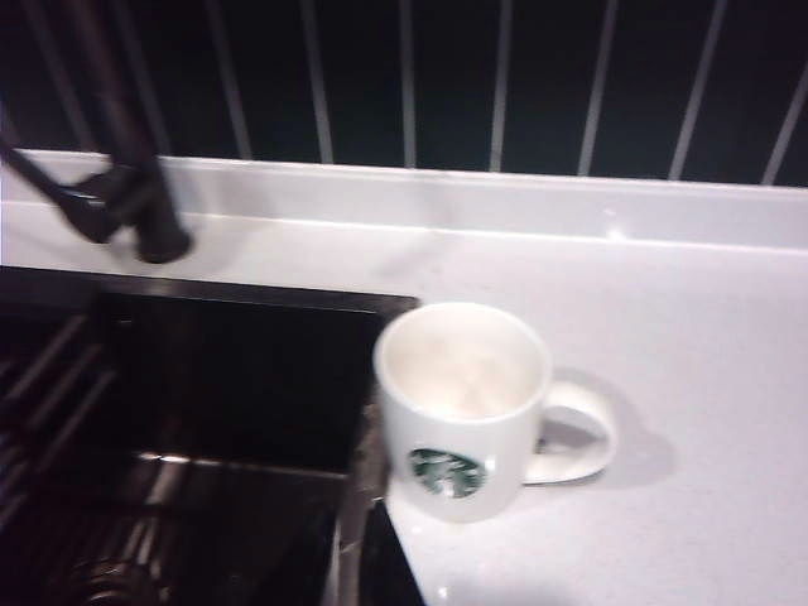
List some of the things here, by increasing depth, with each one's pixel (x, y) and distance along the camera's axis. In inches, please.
1. white mug: [466, 388], 12.7 in
2. black faucet: [134, 192], 17.7 in
3. black sink: [163, 441], 22.2 in

